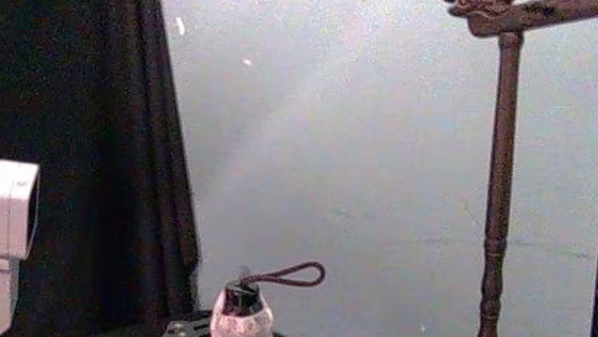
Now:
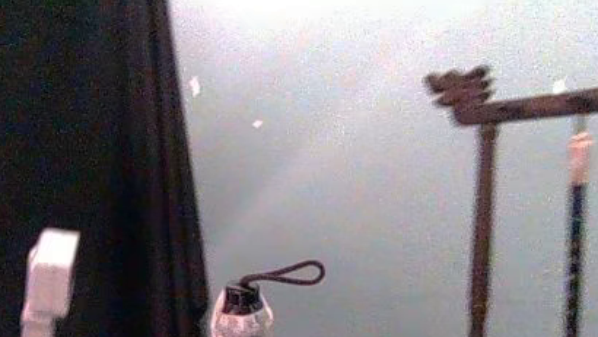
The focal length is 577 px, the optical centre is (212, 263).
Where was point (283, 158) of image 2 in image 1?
[276, 95]
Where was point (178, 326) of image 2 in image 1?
[167, 282]
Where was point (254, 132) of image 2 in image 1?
[245, 69]
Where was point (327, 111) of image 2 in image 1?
[323, 39]
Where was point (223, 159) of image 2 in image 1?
[212, 102]
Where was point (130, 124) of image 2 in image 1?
[112, 66]
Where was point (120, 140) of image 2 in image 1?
[101, 84]
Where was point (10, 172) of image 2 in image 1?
out of view
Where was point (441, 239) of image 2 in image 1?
[449, 175]
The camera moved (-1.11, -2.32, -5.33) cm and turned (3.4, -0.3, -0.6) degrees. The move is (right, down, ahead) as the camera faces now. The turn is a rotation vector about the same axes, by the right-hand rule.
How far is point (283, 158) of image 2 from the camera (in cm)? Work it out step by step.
Match in image 1: (276, 95)
Lens distortion: small
Corrected for the turn = (276, 95) rotated by (-3.4, 0.3, 0.6) degrees = (280, 132)
Parallax in y = 132 - 158 = -26 px
Pixels from centre = 132 - 263 = -131 px
Depth = (focal length × move down - pixels from centre × move ahead) / parallax = (577 × (-2.32) - (-131) × (-5.33)) / (-26) = (-1338.64 - 698.23) / (-26) = -2036.87 / (-26) = 78.3 cm
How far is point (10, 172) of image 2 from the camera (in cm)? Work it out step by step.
Match in image 1: out of view, so can't triangulate
Estimated depth ≈ 92.2 cm
